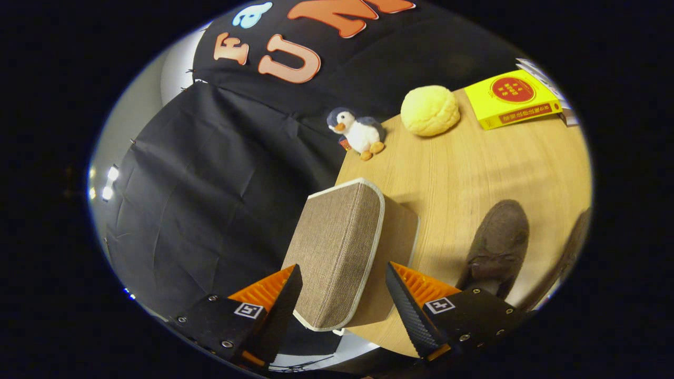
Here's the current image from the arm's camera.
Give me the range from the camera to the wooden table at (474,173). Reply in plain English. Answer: It's 0.277 meters away.
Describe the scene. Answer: A gripper with orange and black jaws reaches toward a brown fabric box with pale trim on a light wooden table. Around it are a plush toy, a round yellow object, a yellow box with a red circle and a dark brown shoe. Black cloth hangs behind, with colorful letters at the top.
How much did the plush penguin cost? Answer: Can't tell from the photo.
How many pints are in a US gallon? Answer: There are eight pints in a US gallon.
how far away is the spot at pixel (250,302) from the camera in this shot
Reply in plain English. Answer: Approximately 0.075 meters.
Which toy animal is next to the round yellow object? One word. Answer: Penguin
